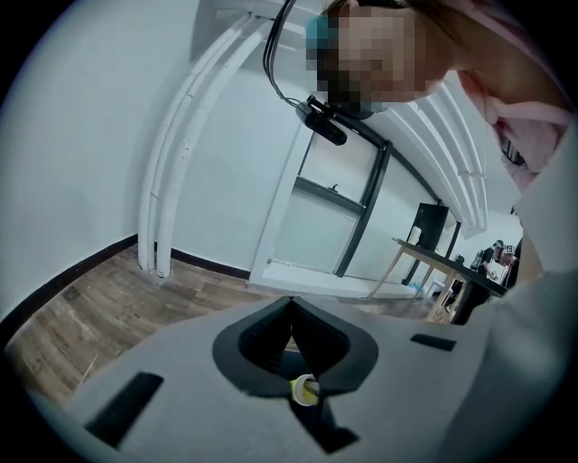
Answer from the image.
Query: I want to know how far the spot at pixel (289, 125) is from the camera.
A) 0.788 metres B) 1.197 metres C) 1.819 metres
Result: A
Query: What distance separates the spot at pixel (171, 175) from the camera?
A) 1.184 metres B) 0.542 metres
Result: B
Query: Let me check the distance from the spot at pixel (343, 215) to the spot at pixel (378, 117).
A) 1.841 metres B) 1.060 metres
Result: B
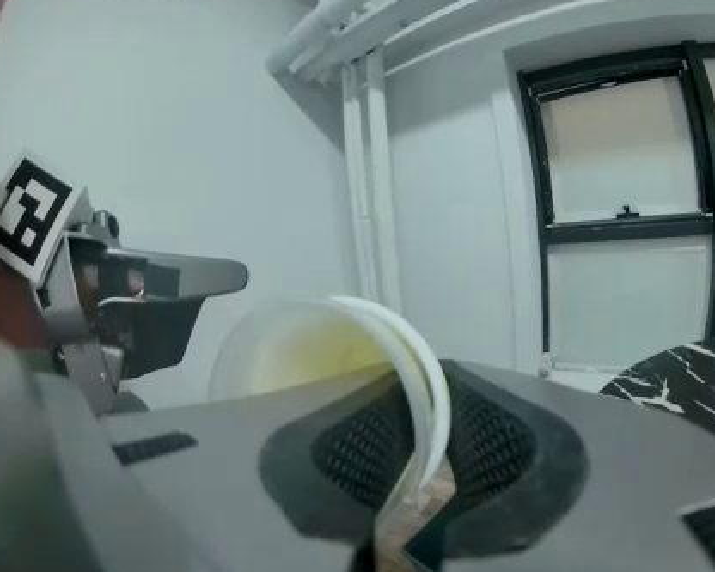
Query: I want to know how far the spot at pixel (561, 253) is from the camera.
A) 1.655 metres B) 2.575 metres C) 1.063 metres D) 4.006 metres
Result: C
Query: What distance separates the spot at pixel (275, 291) from the camera?
A) 0.743 metres B) 1.418 metres
Result: B
Query: Let me check the distance from the spot at pixel (275, 291) to the spot at pixel (449, 219).
A) 3.680 metres B) 7.153 metres C) 1.893 metres D) 0.974 metres
Result: D
